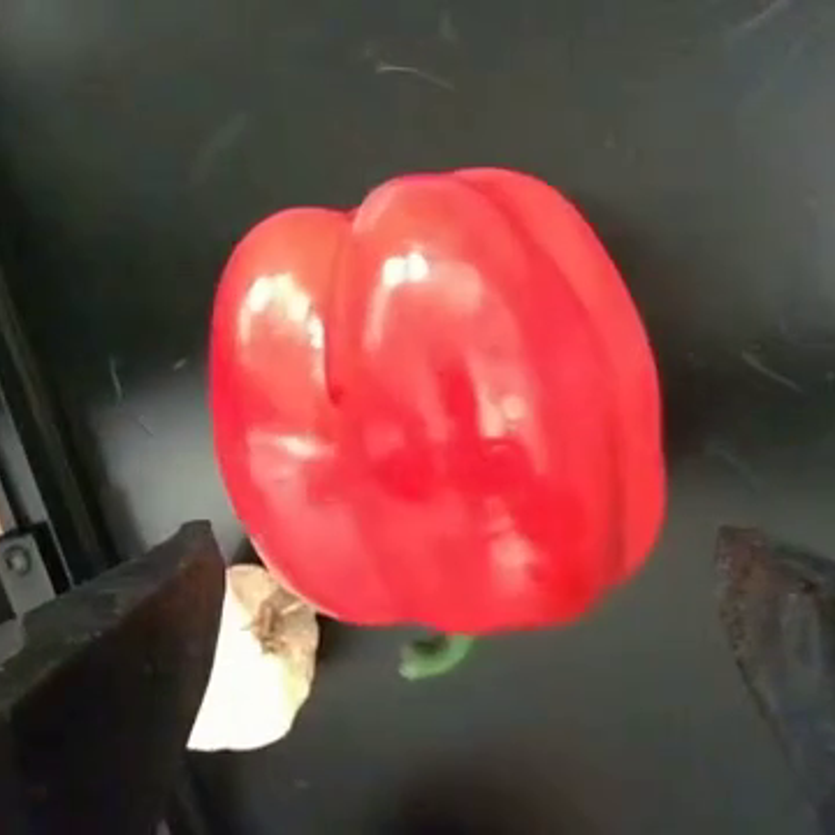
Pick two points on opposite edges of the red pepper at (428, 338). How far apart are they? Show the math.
Real size ~ 7.2 cm
Opposite edges: (413, 177), (456, 632)
Apparent size = sqrt((456 - 413)**2 + (632 - 177)**2) = 457 px
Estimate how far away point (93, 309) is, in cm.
21.2
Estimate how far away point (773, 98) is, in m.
0.14
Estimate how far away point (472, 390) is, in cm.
10.5
